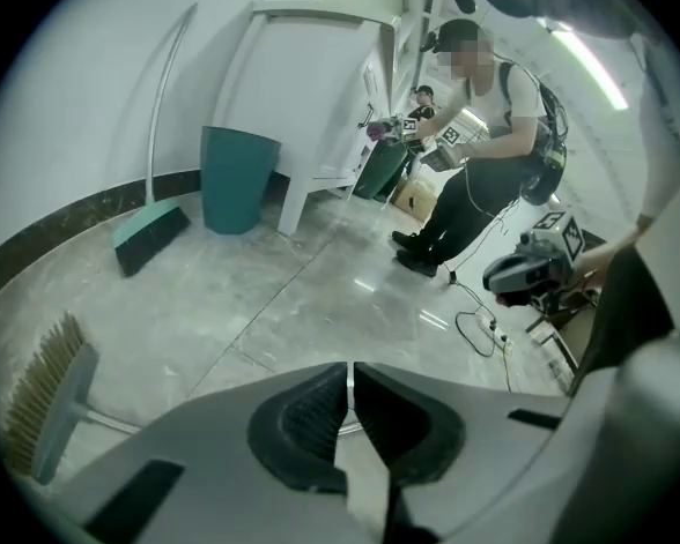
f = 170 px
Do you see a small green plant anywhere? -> No
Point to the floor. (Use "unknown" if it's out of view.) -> [322, 289]
